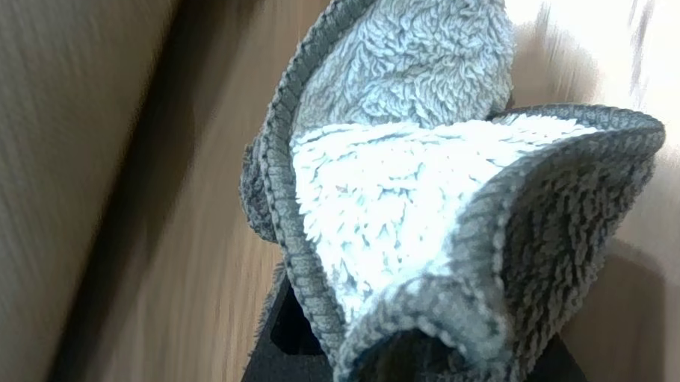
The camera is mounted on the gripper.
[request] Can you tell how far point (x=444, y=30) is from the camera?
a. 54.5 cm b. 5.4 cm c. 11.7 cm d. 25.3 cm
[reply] c. 11.7 cm
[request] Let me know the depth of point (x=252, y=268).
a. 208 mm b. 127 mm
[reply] a. 208 mm
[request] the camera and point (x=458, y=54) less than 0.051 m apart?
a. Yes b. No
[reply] b. No
